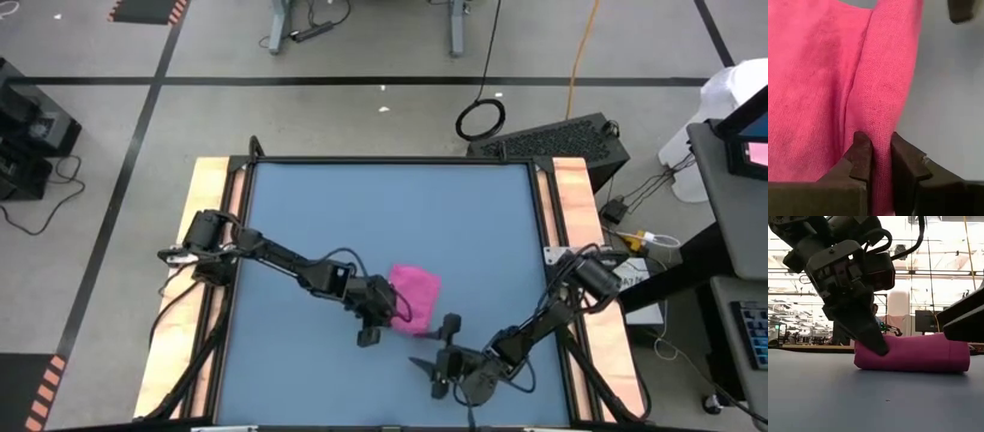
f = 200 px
planar fingertip move to the raised roll at <889, 72> (cm; positive means left and down): [-0.6, -3.9]
fingertip plane to the raised roll at <889, 72> (cm): 0.8
